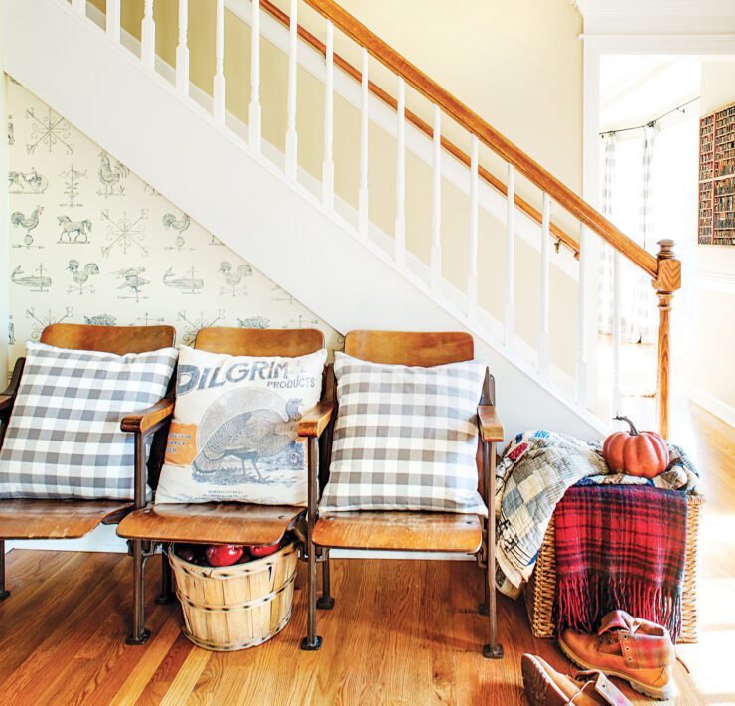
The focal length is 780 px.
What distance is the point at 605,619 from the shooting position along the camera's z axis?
2209 millimetres

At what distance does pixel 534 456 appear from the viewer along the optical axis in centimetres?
248

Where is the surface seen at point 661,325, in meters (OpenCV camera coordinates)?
(1.02, -0.09, 2.69)

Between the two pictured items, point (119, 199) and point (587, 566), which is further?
point (119, 199)

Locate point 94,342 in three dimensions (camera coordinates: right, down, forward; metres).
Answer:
(-0.98, -0.04, 2.79)

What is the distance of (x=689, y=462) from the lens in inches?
94.5

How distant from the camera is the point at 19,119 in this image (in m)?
2.82

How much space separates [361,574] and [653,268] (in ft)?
4.87

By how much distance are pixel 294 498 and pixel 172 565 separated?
41 centimetres

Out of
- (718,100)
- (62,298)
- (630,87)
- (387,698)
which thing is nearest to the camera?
(387,698)

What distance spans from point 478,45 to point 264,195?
1.96m

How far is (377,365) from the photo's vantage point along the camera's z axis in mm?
2592

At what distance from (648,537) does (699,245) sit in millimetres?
4225

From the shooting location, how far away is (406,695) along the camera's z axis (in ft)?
6.75

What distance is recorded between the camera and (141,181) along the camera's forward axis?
9.23 ft

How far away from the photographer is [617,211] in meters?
9.07

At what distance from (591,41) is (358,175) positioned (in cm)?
139

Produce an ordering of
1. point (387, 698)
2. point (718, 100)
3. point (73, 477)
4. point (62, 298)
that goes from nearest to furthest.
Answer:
point (387, 698), point (73, 477), point (62, 298), point (718, 100)

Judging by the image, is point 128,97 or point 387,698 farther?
point 128,97

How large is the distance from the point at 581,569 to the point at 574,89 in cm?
272

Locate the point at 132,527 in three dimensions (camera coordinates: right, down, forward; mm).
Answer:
(-663, 492, 2189)

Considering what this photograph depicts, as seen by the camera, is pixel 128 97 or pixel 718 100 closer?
pixel 128 97

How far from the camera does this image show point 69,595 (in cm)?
260
